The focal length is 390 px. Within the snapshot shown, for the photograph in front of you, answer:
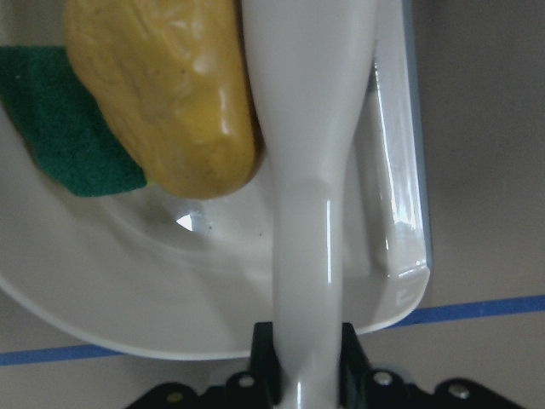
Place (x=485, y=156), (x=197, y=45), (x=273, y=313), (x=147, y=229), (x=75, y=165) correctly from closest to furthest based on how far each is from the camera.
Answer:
(x=197, y=45)
(x=273, y=313)
(x=75, y=165)
(x=485, y=156)
(x=147, y=229)

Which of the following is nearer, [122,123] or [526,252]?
[122,123]

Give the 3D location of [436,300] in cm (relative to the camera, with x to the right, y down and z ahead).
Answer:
(8.2, 5.1, 20.3)

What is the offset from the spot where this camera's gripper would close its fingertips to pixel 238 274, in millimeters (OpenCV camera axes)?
(-31, -23, 43)

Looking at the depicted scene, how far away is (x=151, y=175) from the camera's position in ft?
0.43

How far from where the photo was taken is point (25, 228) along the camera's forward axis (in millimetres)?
142

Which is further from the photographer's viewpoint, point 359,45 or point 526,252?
point 526,252

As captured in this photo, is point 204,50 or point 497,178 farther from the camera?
point 497,178

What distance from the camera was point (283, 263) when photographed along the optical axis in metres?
0.12

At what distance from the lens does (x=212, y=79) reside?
11.2 centimetres

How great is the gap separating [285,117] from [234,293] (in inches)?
4.27

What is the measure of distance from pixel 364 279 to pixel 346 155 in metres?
0.10

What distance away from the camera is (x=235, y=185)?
0.13 m

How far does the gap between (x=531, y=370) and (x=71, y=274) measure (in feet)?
0.77

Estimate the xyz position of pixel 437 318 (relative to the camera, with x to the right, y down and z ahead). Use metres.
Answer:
(0.084, 0.061, 0.207)

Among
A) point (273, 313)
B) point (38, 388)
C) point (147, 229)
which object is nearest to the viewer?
point (273, 313)

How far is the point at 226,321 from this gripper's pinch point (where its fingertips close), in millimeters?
42

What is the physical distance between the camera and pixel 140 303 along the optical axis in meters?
0.17

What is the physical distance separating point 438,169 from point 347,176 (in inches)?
1.62

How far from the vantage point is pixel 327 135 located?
0.12m

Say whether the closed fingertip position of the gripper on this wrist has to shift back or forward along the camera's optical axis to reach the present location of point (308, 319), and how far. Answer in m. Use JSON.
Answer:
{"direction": "back", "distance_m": 0.037}

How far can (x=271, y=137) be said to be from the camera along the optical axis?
4.81 inches

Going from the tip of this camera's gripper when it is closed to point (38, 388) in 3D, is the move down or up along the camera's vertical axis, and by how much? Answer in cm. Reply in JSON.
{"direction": "down", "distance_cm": 6.0}

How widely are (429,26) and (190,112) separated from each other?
10.8cm

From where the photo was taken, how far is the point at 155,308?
16.9cm

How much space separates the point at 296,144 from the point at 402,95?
0.07 meters

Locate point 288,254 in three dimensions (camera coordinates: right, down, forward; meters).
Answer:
(0.003, 0.017, 0.124)
